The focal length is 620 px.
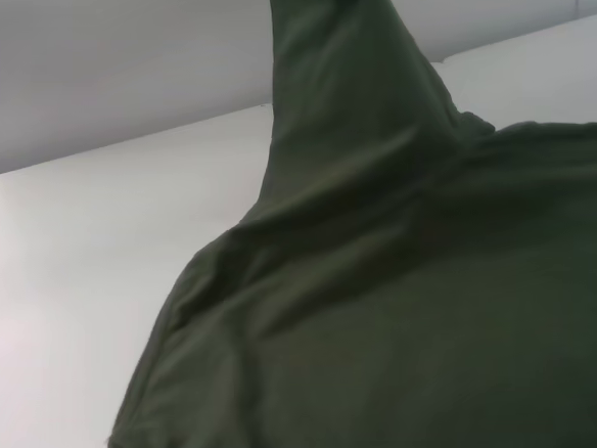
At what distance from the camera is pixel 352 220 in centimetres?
44.3

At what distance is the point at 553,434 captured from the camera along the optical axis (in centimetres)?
27.8

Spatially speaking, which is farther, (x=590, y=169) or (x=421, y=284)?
(x=590, y=169)

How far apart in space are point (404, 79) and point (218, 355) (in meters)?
0.267

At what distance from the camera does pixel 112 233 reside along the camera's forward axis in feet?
1.716

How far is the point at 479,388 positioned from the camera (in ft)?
1.009

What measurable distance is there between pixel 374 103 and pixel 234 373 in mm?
253

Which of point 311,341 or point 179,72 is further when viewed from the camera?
point 179,72

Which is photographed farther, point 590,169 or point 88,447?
point 590,169

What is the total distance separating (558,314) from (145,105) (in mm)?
538

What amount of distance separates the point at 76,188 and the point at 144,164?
72 millimetres

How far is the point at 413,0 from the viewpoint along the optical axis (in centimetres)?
77.2

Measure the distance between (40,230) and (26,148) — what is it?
0.680ft

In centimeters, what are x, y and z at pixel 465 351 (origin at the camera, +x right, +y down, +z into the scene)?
(8.9, 6.8, 33.1)

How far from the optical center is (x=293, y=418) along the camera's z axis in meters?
0.309

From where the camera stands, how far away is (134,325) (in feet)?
1.337

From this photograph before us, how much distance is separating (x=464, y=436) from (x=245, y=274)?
0.620 ft

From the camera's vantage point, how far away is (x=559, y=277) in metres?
0.372

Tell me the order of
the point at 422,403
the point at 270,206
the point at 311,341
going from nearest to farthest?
the point at 422,403
the point at 311,341
the point at 270,206

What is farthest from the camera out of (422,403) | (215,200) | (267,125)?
(267,125)

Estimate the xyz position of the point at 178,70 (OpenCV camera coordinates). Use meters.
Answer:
(-0.140, -0.180, 0.725)

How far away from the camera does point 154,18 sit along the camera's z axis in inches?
27.22

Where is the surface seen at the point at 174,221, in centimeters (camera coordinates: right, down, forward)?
(-10.5, -0.2, 52.4)
